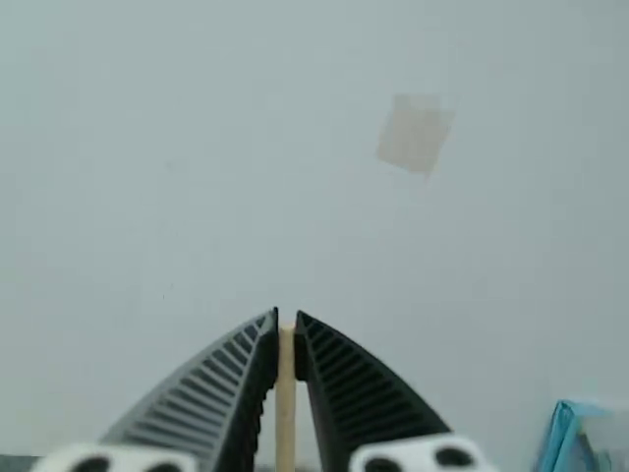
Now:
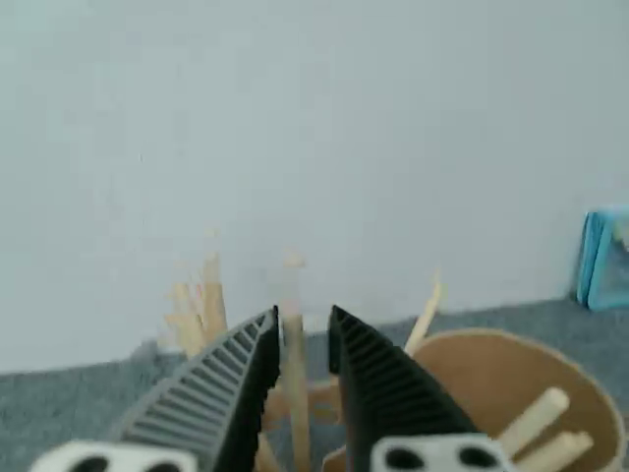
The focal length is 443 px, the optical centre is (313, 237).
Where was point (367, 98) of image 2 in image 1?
[378, 265]
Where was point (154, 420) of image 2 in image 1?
on the gripper
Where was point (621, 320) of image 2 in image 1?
out of view
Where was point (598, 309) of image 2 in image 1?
out of view
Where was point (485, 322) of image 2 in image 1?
out of view
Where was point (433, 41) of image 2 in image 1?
[443, 233]
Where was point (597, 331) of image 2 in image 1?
out of view
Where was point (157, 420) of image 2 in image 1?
on the gripper
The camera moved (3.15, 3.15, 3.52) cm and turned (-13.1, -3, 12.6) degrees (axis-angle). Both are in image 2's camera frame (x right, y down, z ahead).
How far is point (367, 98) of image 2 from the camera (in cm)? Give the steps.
Same point in image 1: (378, 265)
Lens distortion: small
With the camera's turn undone = (378, 265) rotated by (13.1, 3, -12.6) degrees = (396, 146)
Shift in y = 146 − 98 = 48 px
Pixels from centre = 146 − 237 = -91 px
Depth = (focal length × move down − pixels from centre × move ahead) ÷ shift = (443 × 3.15 − (-91) × 3.52) ÷ 48 = (1395.45 − (-320.32)) ÷ 48 = 1715.77 ÷ 48 = 35.7 cm
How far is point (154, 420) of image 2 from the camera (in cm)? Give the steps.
Same point in image 1: it moves with the camera, so can't triangulate
Depth ≈ 8.0 cm
